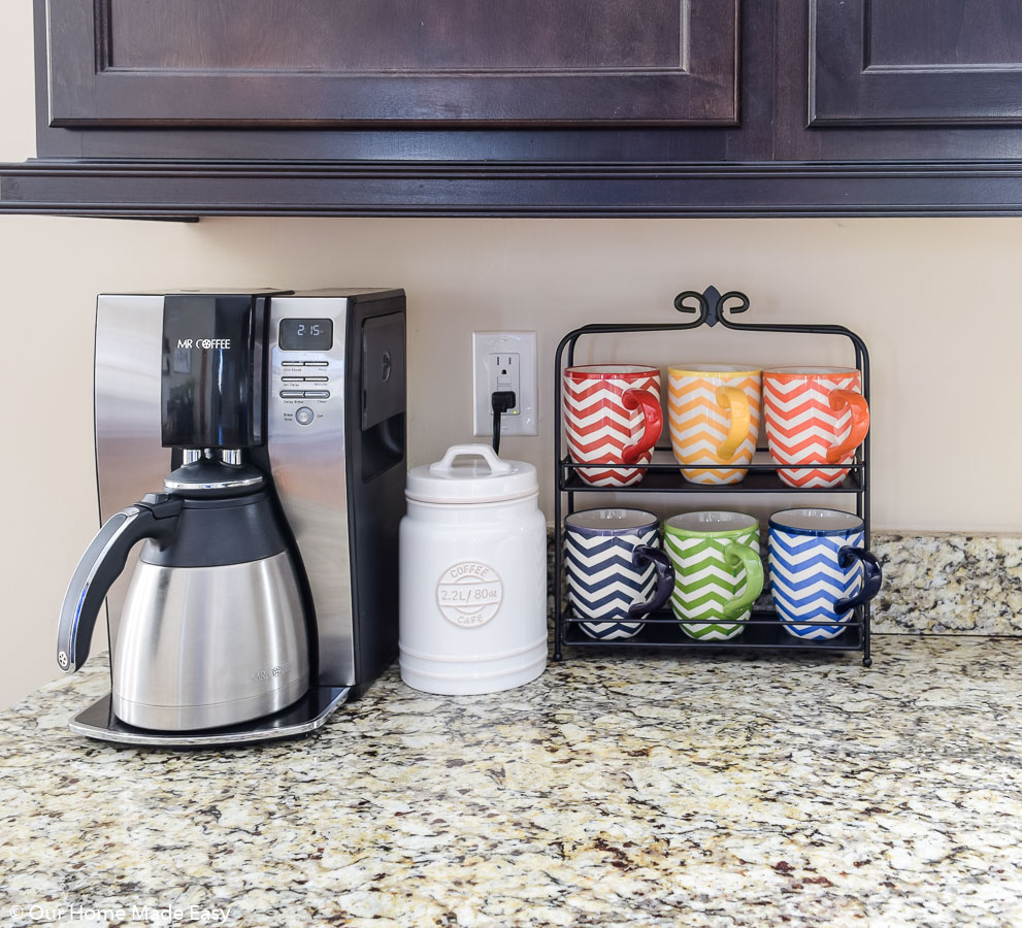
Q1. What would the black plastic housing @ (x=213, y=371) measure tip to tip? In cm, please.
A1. 13.2

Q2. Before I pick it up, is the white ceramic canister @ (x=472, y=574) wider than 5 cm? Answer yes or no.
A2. Yes.

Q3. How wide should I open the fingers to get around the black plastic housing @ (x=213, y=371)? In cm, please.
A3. 8.5

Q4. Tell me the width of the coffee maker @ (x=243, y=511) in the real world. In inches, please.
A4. 10.4

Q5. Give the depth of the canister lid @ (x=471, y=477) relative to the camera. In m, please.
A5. 1.432

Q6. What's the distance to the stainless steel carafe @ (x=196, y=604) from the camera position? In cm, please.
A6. 130.4

